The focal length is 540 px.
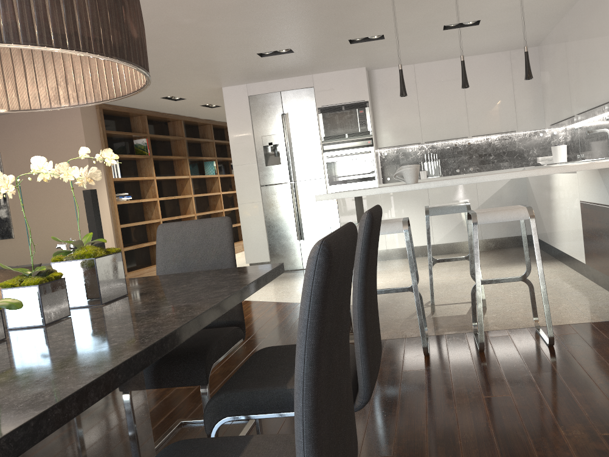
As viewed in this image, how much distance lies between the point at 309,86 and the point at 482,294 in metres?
4.00

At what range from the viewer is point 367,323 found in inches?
60.3

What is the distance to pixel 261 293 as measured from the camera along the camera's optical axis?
584 centimetres

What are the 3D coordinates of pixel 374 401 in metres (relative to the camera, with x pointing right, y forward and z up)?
(0.34, 2.56, -0.83)

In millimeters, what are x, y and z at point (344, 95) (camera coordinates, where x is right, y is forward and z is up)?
(517, 6814, 1705)

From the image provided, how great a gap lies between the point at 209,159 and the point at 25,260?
11.2ft

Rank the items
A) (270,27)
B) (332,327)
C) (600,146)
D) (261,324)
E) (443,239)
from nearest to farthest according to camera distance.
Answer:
(332,327), (261,324), (270,27), (600,146), (443,239)

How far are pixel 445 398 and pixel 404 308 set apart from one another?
1.81m

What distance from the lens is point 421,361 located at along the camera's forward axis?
3.00 meters

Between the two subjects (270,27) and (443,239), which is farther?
(443,239)

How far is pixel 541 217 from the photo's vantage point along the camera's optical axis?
578 centimetres

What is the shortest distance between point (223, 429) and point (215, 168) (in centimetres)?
778

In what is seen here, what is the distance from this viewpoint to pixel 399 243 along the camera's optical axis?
6.84 m

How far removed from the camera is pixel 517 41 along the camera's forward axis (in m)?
6.12

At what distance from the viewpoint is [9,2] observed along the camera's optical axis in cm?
118

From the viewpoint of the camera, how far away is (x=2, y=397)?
0.96 meters

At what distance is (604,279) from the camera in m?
3.93

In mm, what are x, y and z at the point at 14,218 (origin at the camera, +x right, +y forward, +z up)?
(-3898, 7736, 135)

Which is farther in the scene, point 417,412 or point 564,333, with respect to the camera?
point 564,333

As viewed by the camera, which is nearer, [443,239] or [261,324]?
[261,324]

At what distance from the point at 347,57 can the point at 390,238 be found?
7.57 ft

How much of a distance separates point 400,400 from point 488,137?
535cm

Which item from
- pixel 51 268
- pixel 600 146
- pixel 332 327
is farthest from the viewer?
pixel 600 146
